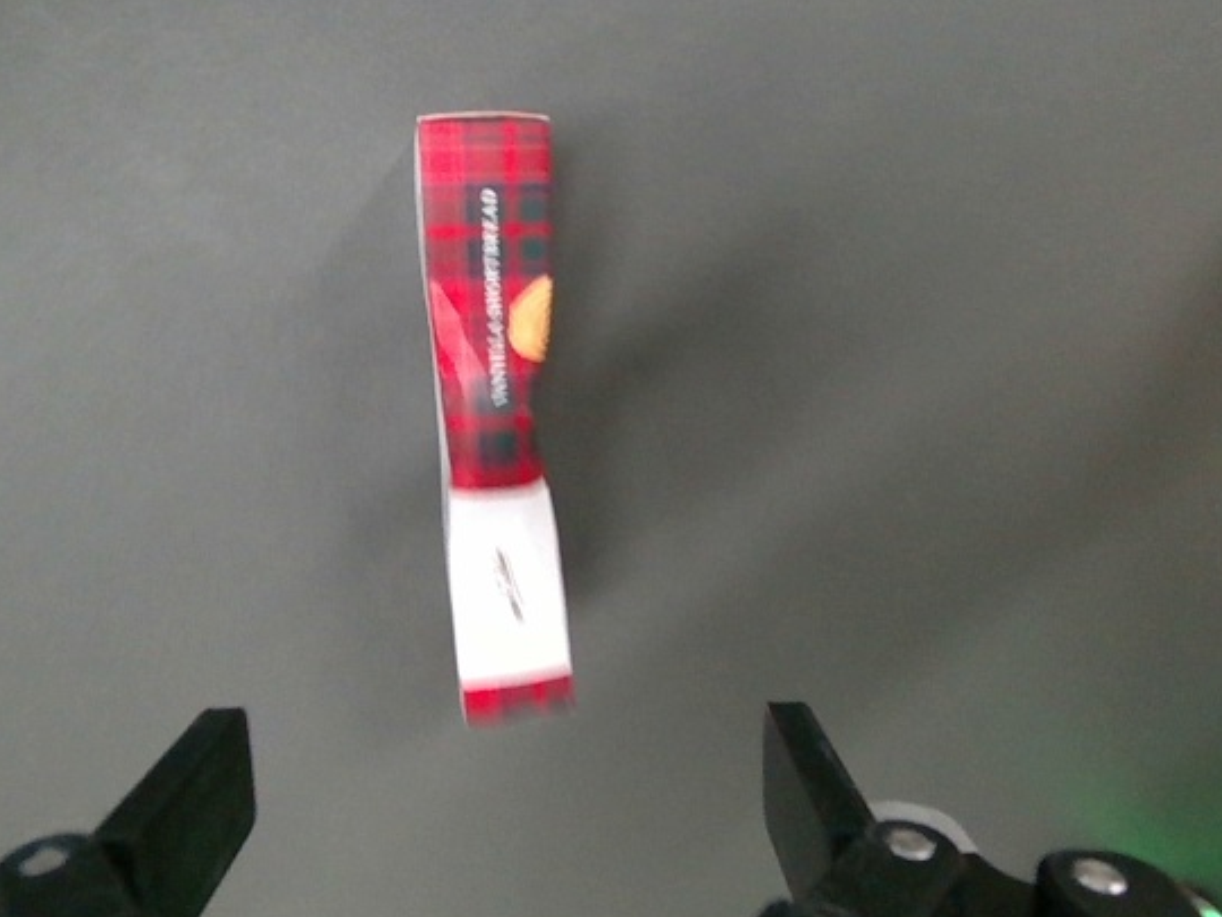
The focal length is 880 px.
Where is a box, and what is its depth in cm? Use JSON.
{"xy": [492, 408], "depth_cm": 29.3}
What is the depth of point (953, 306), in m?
0.425
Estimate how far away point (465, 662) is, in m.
0.313
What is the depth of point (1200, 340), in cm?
45.7
